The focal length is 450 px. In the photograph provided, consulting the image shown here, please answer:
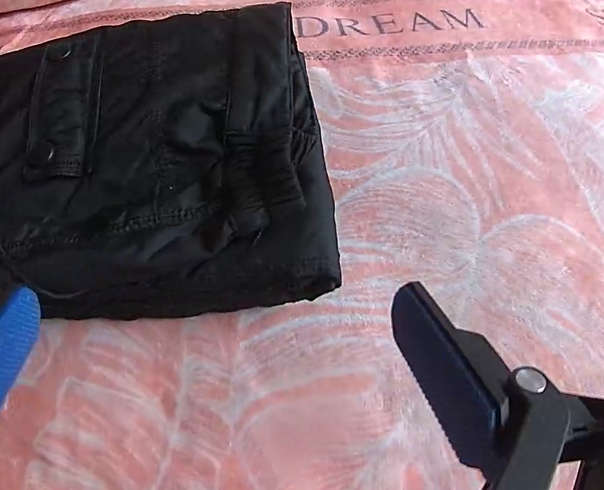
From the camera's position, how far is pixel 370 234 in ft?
0.935

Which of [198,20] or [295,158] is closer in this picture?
[295,158]

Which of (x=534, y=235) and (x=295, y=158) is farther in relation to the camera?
(x=534, y=235)

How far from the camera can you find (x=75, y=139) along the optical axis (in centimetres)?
23.6

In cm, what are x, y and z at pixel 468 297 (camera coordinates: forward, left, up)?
(25.6, -10.1, -3.4)

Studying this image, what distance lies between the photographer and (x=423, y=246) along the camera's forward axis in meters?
0.277

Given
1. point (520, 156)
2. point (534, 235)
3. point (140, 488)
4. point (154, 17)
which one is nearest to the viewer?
point (140, 488)

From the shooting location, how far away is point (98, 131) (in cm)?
23.6

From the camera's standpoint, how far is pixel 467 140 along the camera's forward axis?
0.319m

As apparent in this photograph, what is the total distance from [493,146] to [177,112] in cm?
23.3

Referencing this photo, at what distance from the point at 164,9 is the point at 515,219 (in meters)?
0.438

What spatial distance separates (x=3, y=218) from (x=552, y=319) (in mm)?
334

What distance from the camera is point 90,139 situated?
0.773ft

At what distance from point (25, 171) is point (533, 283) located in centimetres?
32.4

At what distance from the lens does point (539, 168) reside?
0.988 ft

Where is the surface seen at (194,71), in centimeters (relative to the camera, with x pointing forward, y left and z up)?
(24.0, 6.1, 10.1)

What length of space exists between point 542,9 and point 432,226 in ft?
1.146

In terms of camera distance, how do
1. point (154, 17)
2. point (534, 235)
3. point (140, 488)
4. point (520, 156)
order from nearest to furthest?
1. point (140, 488)
2. point (534, 235)
3. point (520, 156)
4. point (154, 17)

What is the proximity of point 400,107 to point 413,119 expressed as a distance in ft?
0.053

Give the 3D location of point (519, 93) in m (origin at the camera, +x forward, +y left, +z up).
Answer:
(0.342, -0.197, 0.121)

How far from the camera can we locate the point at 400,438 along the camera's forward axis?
218 mm

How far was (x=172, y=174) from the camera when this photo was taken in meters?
0.230

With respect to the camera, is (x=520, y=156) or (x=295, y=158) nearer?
(x=295, y=158)
